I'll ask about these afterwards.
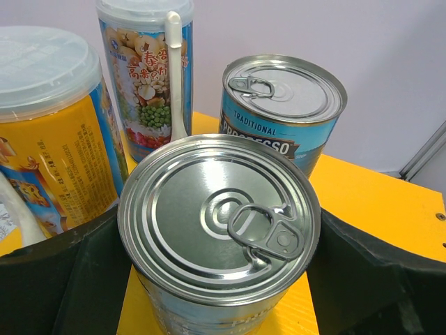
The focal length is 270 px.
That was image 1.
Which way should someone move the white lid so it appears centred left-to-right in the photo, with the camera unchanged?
Right

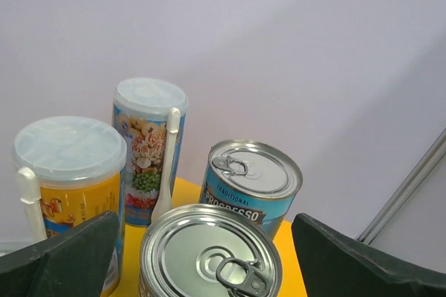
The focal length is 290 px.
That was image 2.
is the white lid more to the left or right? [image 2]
Left

